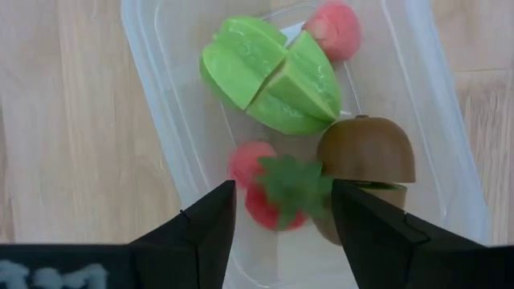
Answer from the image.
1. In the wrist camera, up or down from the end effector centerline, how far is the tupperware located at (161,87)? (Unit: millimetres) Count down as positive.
-32
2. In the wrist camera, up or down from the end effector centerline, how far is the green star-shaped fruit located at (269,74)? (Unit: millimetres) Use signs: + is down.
-45
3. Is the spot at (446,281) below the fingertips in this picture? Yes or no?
yes
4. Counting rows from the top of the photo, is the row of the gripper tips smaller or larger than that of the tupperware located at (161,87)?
larger
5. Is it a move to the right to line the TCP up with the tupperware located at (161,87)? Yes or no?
no
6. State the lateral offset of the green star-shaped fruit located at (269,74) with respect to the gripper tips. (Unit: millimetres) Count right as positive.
-5
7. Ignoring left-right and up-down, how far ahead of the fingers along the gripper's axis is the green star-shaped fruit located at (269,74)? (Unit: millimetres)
27
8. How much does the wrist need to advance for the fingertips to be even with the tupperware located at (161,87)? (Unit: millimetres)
75
